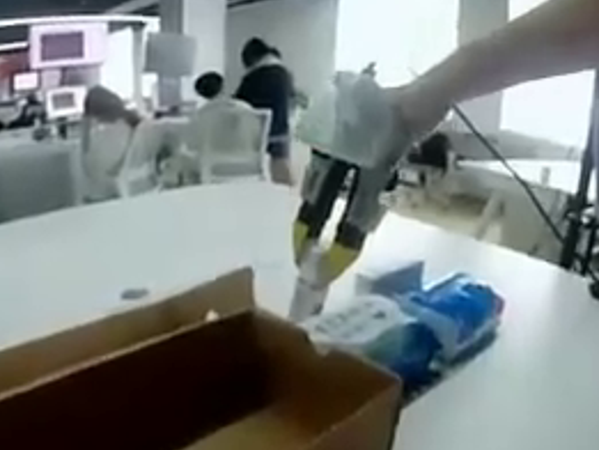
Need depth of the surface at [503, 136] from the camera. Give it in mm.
4984 mm.
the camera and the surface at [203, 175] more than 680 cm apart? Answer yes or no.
no
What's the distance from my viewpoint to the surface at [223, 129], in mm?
Its depth is about 3269 mm.
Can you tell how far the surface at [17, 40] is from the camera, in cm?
Its depth is about 541.2 cm.
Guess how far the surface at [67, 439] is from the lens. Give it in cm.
Depth: 28.2 cm.
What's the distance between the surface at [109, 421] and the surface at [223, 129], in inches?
That's roughly 121.6 in.
